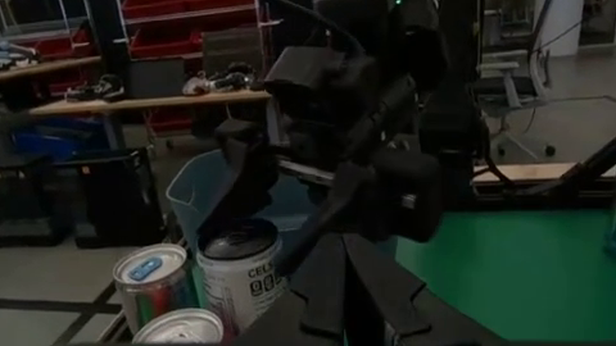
Of the surface at (x=321, y=127) and the office chair at pixel (x=533, y=77), the one nearer the lens is the surface at (x=321, y=127).
Looking through the camera, the surface at (x=506, y=256) is about 0.49 m away.
The z-distance from the camera to the surface at (x=451, y=92) is 0.57 m.
In this image, the depth of the surface at (x=611, y=167) is roughly 0.56 m.
